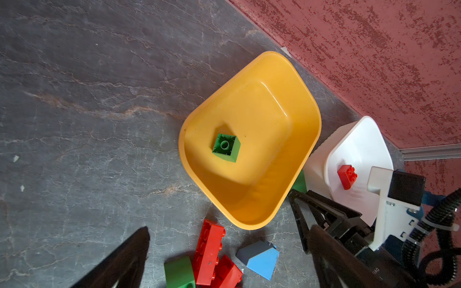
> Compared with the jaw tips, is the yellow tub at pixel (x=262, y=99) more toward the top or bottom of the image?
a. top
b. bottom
a
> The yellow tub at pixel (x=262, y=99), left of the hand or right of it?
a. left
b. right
b
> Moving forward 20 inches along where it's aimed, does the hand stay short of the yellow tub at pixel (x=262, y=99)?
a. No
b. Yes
a
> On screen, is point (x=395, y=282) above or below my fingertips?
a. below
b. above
a
